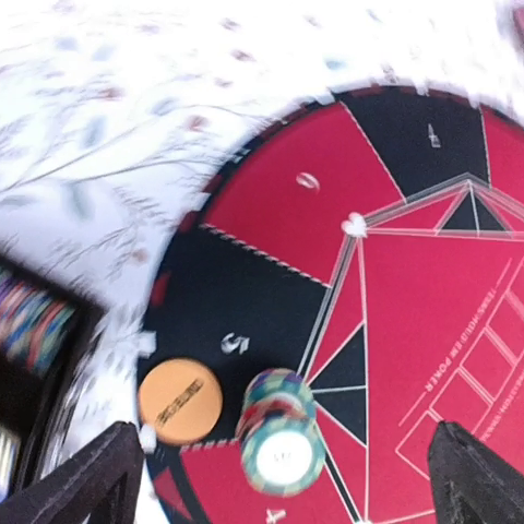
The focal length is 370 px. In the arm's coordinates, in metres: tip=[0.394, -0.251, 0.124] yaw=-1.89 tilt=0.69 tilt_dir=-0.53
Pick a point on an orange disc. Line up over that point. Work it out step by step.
Orange disc: pixel (179, 401)
Going straight down, the gripper lands at: (255, 397)
Error right in the image ≈ -0.042 m
Error up in the image ≈ -0.007 m
Image right, in the arm's axes = (cos(yaw), sin(yaw)) = (cos(-1.89), sin(-1.89)) = (-0.314, -0.949)
Image up, in the arm's axes = (-sin(yaw), cos(yaw)) = (0.949, -0.314)
Move = error right * image right + error up * image up = -0.042 * (-0.314, -0.949) + (-0.007) * (0.949, -0.314) = (0.007, 0.042) m
New position = tip + move = (0.394, -0.251) + (0.007, 0.042) = (0.401, -0.209) m
Length of the move = sqrt(0.007^2 + 0.042^2) = 0.043 m
Lined up to begin with (within 0.02 m)? 0.043 >= 0.02, so no
